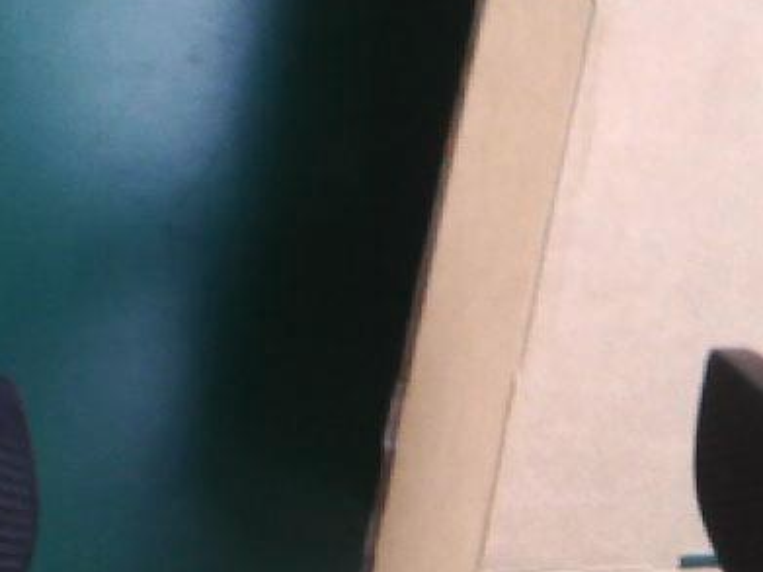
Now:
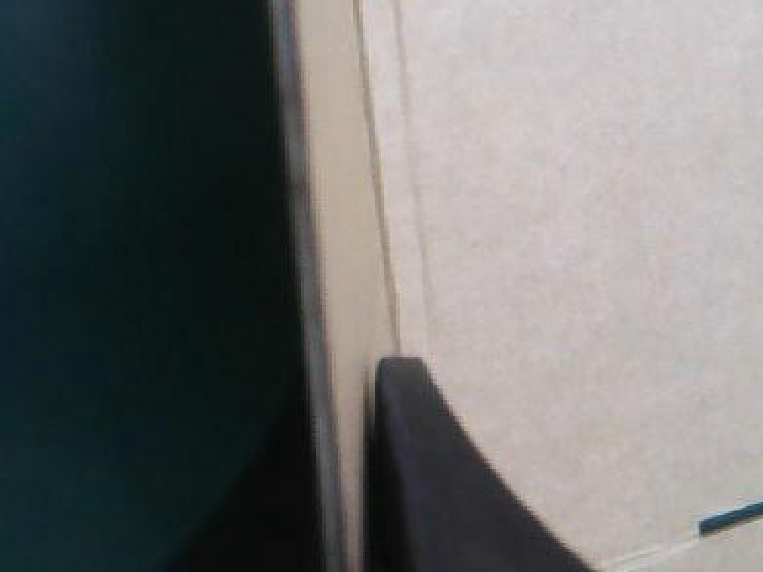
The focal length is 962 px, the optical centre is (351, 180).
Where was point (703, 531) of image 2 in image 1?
[681, 565]
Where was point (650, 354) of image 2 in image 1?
[682, 413]
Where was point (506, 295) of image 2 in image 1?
[602, 337]
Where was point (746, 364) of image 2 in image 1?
hidden
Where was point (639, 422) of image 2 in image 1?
[661, 462]
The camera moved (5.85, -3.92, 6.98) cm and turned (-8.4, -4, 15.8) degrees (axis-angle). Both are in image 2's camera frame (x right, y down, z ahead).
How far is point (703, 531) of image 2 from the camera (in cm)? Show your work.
Same point in image 1: (681, 565)
Lens distortion: small
Without the rotation = (681, 565) rotated by (8.4, 4, -15.8) degrees = (816, 309)
Parallax in y = 309 - 531 = -222 px
Pixels from centre = 309 - 180 = 129 px
Depth = (focal length × move down - pixels from centre × move ahead) / parallax = (962 × (-3.92) - 129 × 6.98) / (-222) = (-3771.04 - 900.42) / (-222) = -4671.46 / (-222) = 21.0 cm
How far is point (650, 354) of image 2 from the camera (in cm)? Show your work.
Same point in image 1: (682, 413)
Lens distortion: small
Without the rotation = (682, 413) rotated by (8.4, 4, -15.8) degrees = (785, 166)
Parallax in y = 166 - 354 = -188 px
Pixels from centre = 166 - 180 = -14 px
Depth = (focal length × move down - pixels from centre × move ahead) / parallax = (962 × (-3.92) - (-14) × 6.98) / (-188) = (-3771.04 - (-97.72)) / (-188) = -3673.32 / (-188) = 19.5 cm
